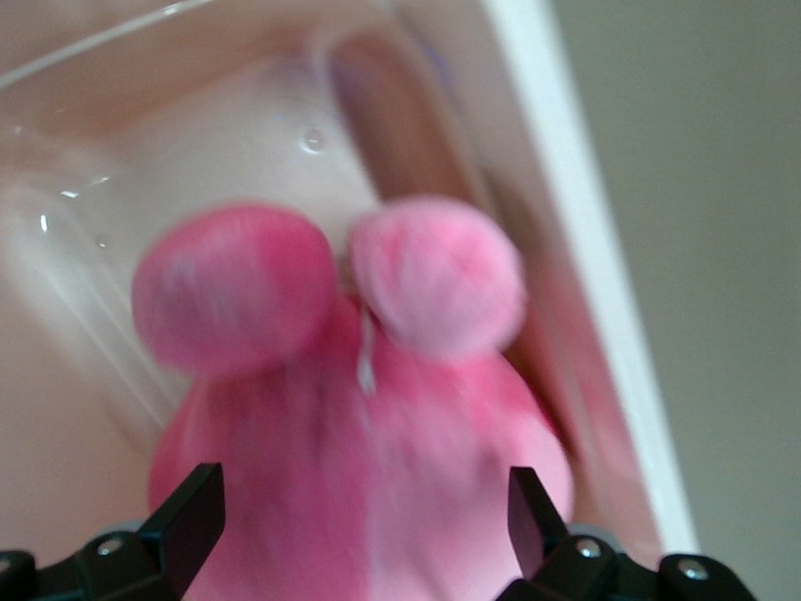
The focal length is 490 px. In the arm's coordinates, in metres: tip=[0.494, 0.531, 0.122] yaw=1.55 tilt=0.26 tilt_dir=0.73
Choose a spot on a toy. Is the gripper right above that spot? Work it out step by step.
Toy: at (366, 418)
Spot straight below the gripper: (371, 478)
Offset right in the image ≈ 0.000 m
Offset up in the image ≈ 0.017 m
Image right, in the arm's axes = (cos(yaw), sin(yaw)) = (cos(1.55), sin(1.55)) = (0.021, 1.000)
Image up, in the arm's axes = (-sin(yaw), cos(yaw)) = (-1.000, 0.021)
Move = offset right × image right + offset up × image up = 0.000 × (0.021, 1.000) + 0.017 × (-1.000, 0.021) = (-0.017, 0.000) m
Goal = tip + move = (0.494, 0.531) + (-0.017, 0.000) = (0.477, 0.531) m
Distance to move = √((-0.017)² + 0.000²) = 0.017 m
Lined up (within 0.02 m)? 0.017 < 0.02, so yes
